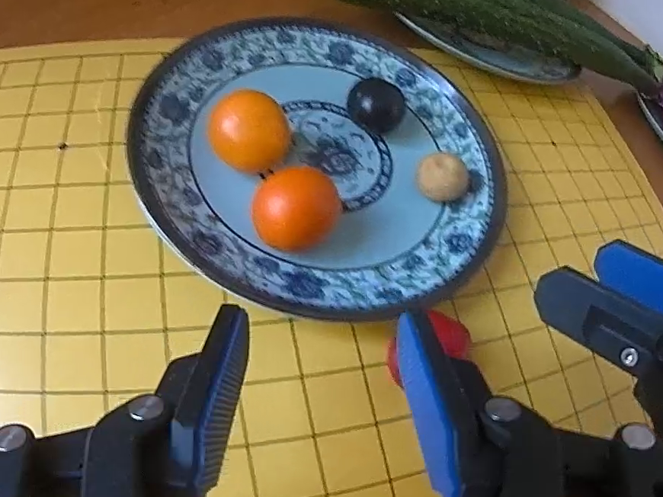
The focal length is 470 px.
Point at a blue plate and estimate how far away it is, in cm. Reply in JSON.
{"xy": [400, 251], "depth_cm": 19.3}
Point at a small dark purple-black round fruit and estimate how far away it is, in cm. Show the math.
Pixel: (375, 103)
Edge pixels: (351, 90), (401, 120)
Span in pixels = √((401 - 351)² + (120 - 90)²) = 58 px
Actual span ≈ 2.8 cm
Depth = focal length × actual span / span in pixels = 470 × 2.8 / 58 = 22.7 cm
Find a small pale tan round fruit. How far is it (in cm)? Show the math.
Pixel: (443, 178)
Edge pixels: (415, 177), (469, 177)
Span in pixels = 469 - 415 = 54 px
Actual span ≈ 2.5 cm
Depth = focal length × actual span / span in pixels = 470 × 2.5 / 54 = 21.8 cm
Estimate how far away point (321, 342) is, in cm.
16.9
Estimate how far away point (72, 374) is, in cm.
13.9
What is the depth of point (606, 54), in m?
0.283
